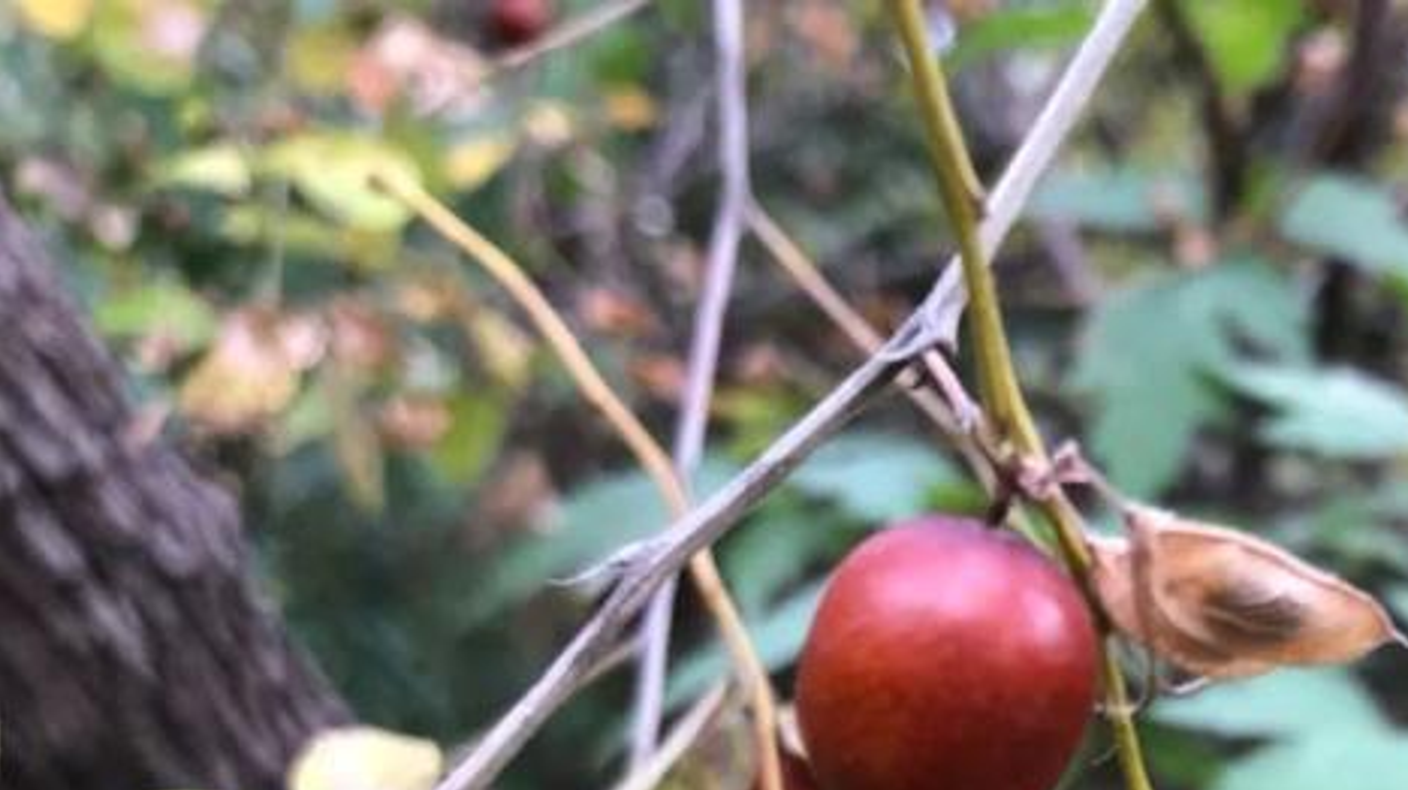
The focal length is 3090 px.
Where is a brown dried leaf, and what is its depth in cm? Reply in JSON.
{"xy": [1228, 598], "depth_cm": 16.9}
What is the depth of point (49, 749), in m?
0.313
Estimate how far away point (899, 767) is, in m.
0.171
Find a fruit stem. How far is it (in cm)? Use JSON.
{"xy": [755, 701], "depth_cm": 21.8}
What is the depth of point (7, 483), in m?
0.290
